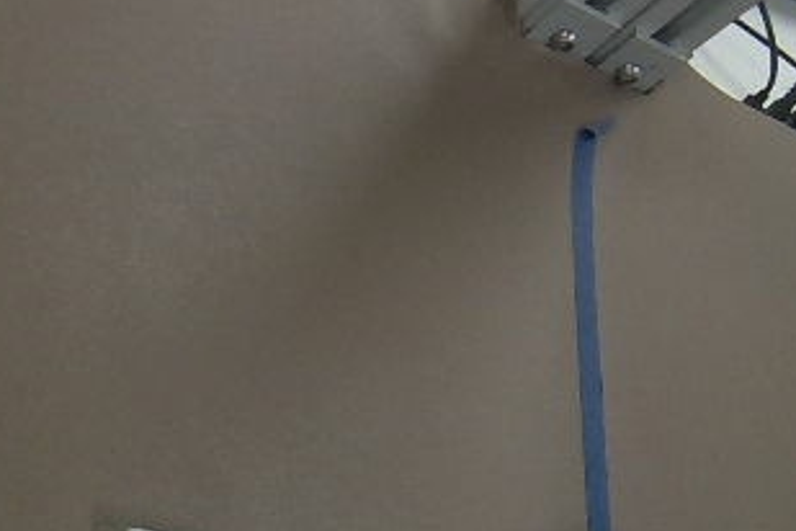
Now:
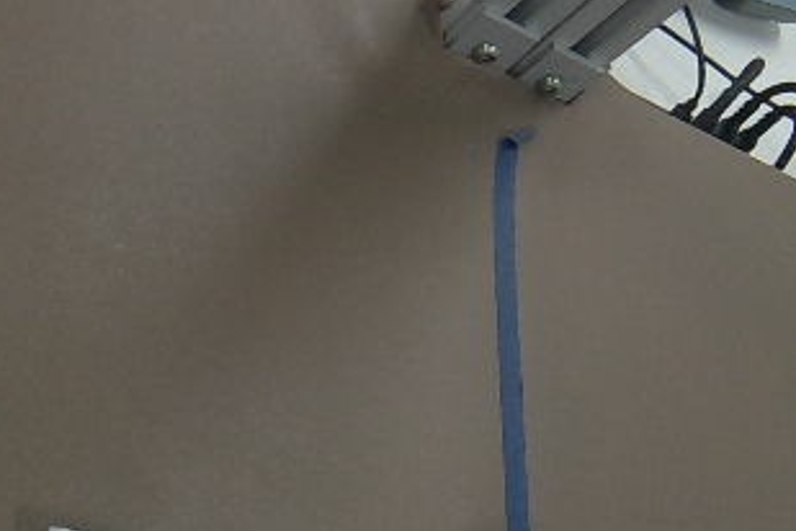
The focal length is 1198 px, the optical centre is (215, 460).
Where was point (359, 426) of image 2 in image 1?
[438, 425]
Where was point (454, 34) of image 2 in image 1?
[532, 22]
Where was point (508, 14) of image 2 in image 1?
[590, 0]
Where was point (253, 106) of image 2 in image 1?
[328, 96]
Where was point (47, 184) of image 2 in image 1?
[122, 175]
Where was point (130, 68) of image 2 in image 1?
[204, 56]
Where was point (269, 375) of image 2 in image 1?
[347, 372]
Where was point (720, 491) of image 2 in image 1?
out of view
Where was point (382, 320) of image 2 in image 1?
[461, 316]
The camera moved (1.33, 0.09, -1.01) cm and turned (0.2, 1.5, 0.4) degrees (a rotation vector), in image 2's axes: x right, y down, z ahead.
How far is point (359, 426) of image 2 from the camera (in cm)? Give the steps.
Match in image 1: (438, 425)
Lens distortion: small
Corrected for the turn = (438, 425) rotated by (-0.2, -1.5, -0.4) degrees = (405, 428)
Parallax in x = 405 - 359 = 46 px
Pixels from centre = 405 - 215 = 190 px
Depth = (focal length * move right - pixels from centre * move ahead) / parallax = (1198 * 1.33 - 190 * (-1.01)) / 46 = (1593.34 - (-191.9)) / 46 = 1785.24 / 46 = 38.8 cm
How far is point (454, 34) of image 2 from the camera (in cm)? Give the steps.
Match in image 1: (532, 22)
Lens distortion: small
Corrected for the turn = (532, 22) rotated by (-0.2, -1.5, -0.4) degrees = (495, 27)
Parallax in x = 495 - 454 = 41 px
Pixels from centre = 495 - 215 = 280 px
Depth = (focal length * move right - pixels from centre * move ahead) / parallax = (1198 * 1.33 - 280 * (-1.01)) / 41 = (1593.34 - (-282.8)) / 41 = 1876.14 / 41 = 45.8 cm
